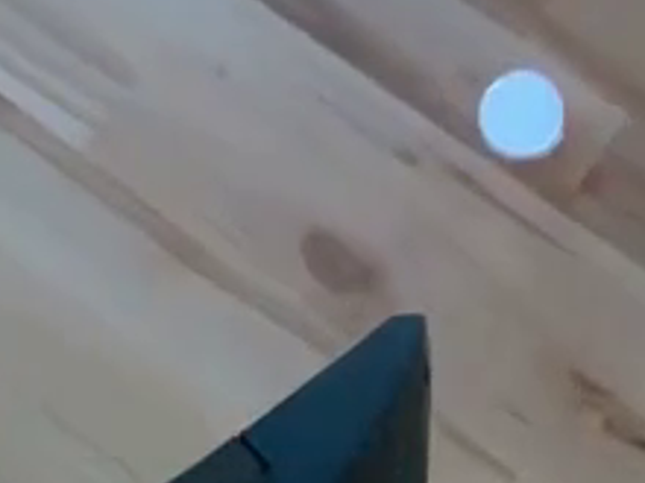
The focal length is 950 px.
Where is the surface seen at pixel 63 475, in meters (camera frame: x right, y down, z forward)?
(-0.095, 0.088, 0.389)

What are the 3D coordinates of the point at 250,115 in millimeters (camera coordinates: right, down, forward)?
(-25, -48, 368)

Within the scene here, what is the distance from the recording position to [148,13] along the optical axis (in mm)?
378

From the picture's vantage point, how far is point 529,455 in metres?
0.34

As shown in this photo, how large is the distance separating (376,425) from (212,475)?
13 millimetres

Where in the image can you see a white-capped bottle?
[523,115]

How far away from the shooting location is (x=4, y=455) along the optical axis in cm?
39.5

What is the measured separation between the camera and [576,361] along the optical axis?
339 millimetres

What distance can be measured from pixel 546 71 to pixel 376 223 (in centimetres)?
8.5

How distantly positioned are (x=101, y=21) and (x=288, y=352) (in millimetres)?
147

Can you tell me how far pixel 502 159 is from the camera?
0.34 metres

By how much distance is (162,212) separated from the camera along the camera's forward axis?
0.38m

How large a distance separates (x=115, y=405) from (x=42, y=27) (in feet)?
0.49

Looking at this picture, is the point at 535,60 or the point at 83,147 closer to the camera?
the point at 535,60

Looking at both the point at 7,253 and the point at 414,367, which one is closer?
the point at 414,367

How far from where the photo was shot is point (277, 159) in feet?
1.20

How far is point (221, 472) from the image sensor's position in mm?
71
